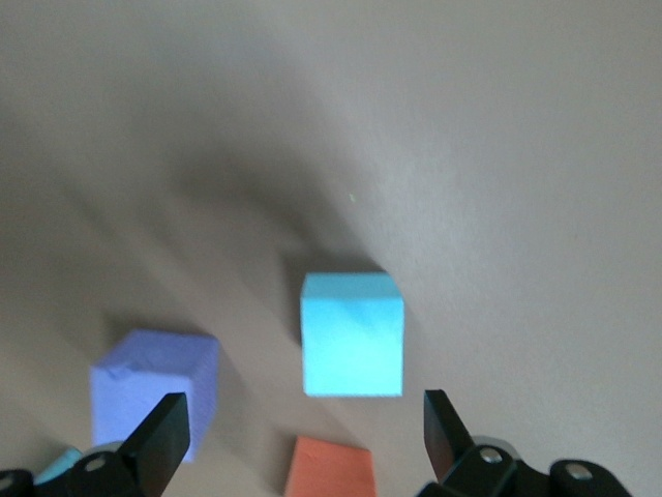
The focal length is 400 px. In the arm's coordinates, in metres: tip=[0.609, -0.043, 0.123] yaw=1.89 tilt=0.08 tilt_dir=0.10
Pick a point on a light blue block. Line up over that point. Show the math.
Light blue block: pixel (353, 311)
Spot straight below the gripper: (315, 331)
Error right in the image ≈ 0.022 m
Error up in the image ≈ 0.013 m
Image right, in the arm's axes = (cos(yaw), sin(yaw)) = (cos(1.89), sin(1.89)) = (-0.314, 0.949)
Image up, in the arm's axes = (-sin(yaw), cos(yaw)) = (-0.949, -0.314)
Move = error right · image right + error up · image up = 0.022 · (-0.314, 0.949) + 0.013 · (-0.949, -0.314) = (-0.019, 0.017) m
New position = tip + move = (0.609, -0.043) + (-0.019, 0.017) = (0.590, -0.026) m
Length of the move = √((-0.019)² + 0.017²) = 0.025 m
Lined up to begin with (within 0.02 m)? 0.025 ≥ 0.02, so no
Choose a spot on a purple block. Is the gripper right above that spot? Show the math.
Purple block: pixel (152, 364)
Spot straight below the gripper: (315, 331)
Error right in the image ≈ -0.105 m
Error up in the image ≈ -0.027 m
Image right, in the arm's axes = (cos(yaw), sin(yaw)) = (cos(1.89), sin(1.89)) = (-0.314, 0.949)
Image up, in the arm's axes = (-sin(yaw), cos(yaw)) = (-0.949, -0.314)
Move = error right · image right + error up · image up = -0.105 · (-0.314, 0.949) + (-0.027) · (-0.949, -0.314) = (0.059, -0.091) m
New position = tip + move = (0.609, -0.043) + (0.059, -0.091) = (0.668, -0.134) m
Length of the move = √(0.059² + (-0.091)²) = 0.108 m
Lined up (within 0.02 m)? 0.108 ≥ 0.02, so no
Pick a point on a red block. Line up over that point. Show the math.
Red block: pixel (325, 470)
Spot straight below the gripper: (315, 331)
Error right in the image ≈ 0.003 m
Error up in the image ≈ -0.117 m
Image right, in the arm's axes = (cos(yaw), sin(yaw)) = (cos(1.89), sin(1.89)) = (-0.314, 0.949)
Image up, in the arm's axes = (-sin(yaw), cos(yaw)) = (-0.949, -0.314)
Move = error right · image right + error up · image up = 0.003 · (-0.314, 0.949) + (-0.117) · (-0.949, -0.314) = (0.110, 0.040) m
New position = tip + move = (0.609, -0.043) + (0.110, 0.040) = (0.719, -0.003) m
Length of the move = √(0.110² + 0.040²) = 0.117 m
Lined up to begin with (within 0.02 m)? 0.117 ≥ 0.02, so no
